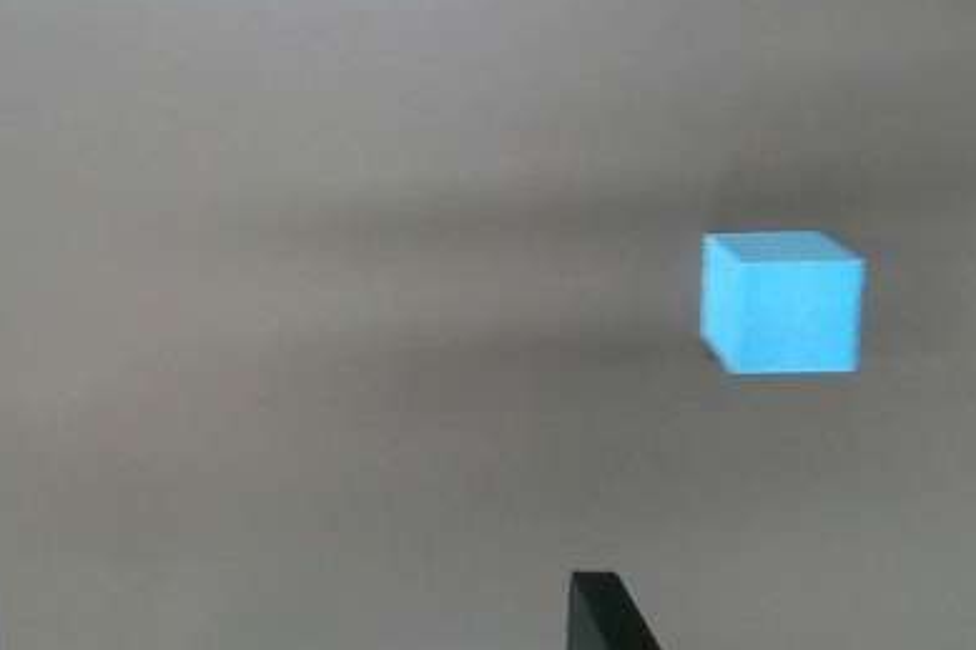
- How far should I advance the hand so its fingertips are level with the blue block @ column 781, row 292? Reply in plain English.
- Ignoring sideways offset, the blue block @ column 781, row 292 is ahead of the fingertips along the tool axis by 32.8 cm.
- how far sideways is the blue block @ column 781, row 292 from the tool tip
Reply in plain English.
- To be in line with the blue block @ column 781, row 292, the fingertips should slide 23.0 cm right.
